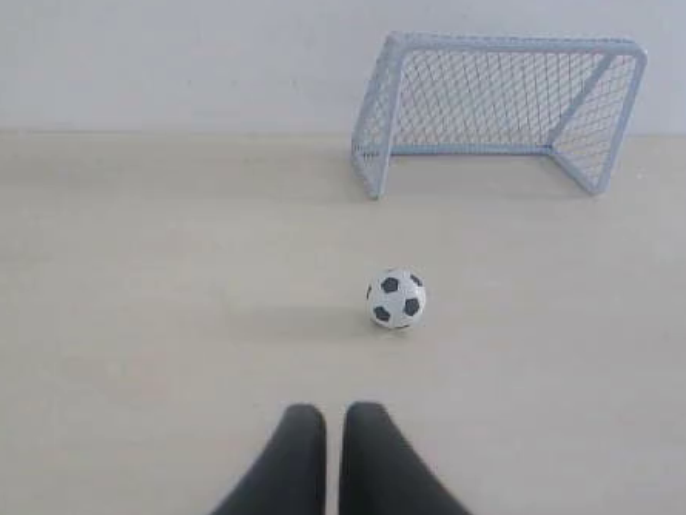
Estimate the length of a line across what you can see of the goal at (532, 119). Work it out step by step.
Actual span ≈ 21.2 cm
Opposite edges: (359, 115), (630, 122)
Span in the image = √((630 - 359)² + (122 - 115)²) = 271 px
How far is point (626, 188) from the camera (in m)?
0.658
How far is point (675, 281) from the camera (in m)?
0.533
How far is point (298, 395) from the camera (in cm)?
39.8
